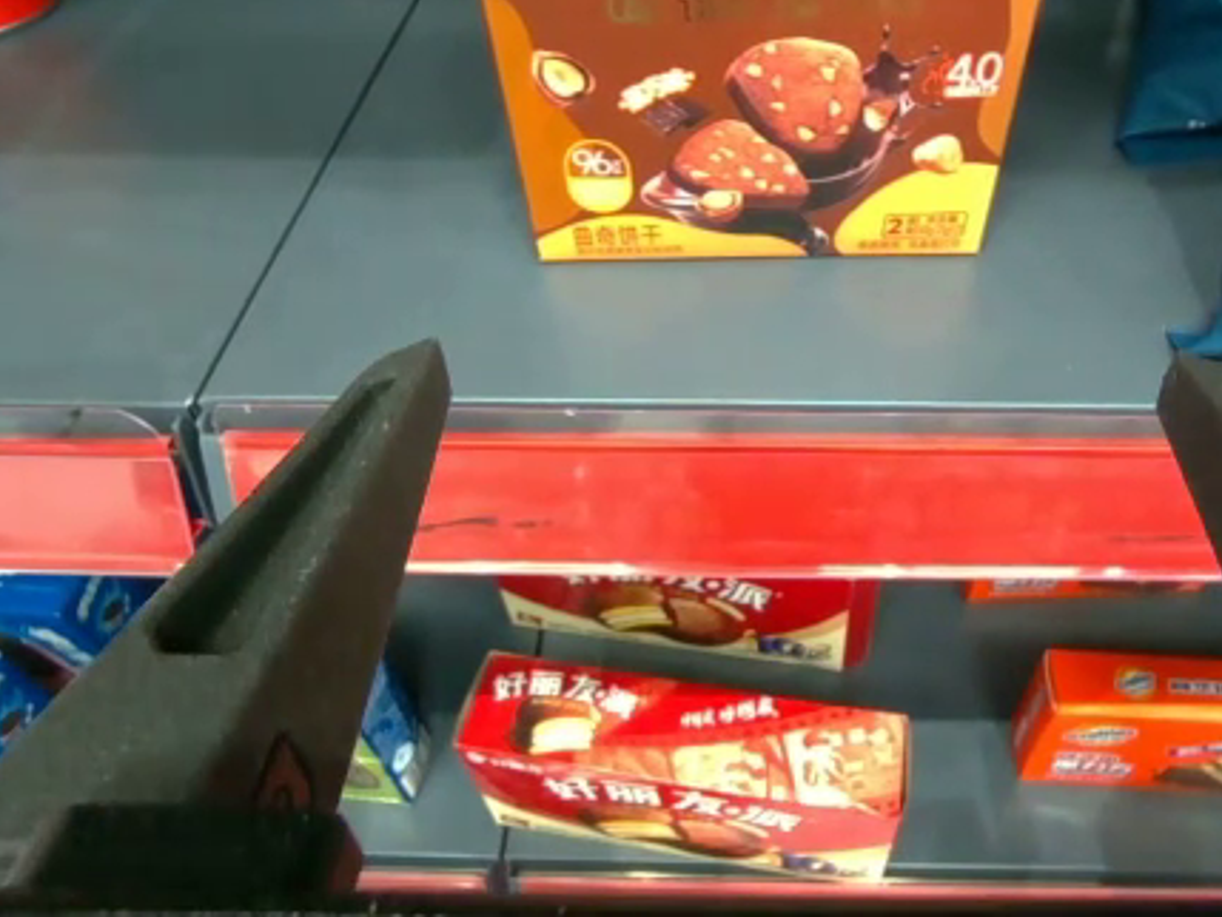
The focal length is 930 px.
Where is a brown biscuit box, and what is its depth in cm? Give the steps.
Pixel: (764, 44)
Edges: (499, 76), (1021, 76)
Size in pixels = 1021 − 499 = 522 px
Real size ≈ 12.8 cm
Distance = focal length × real size ÷ size in pixels = 930 × 12.8 ÷ 522 = 22.8 cm
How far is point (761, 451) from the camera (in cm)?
23.6
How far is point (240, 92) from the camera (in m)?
0.353
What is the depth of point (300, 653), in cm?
7.9
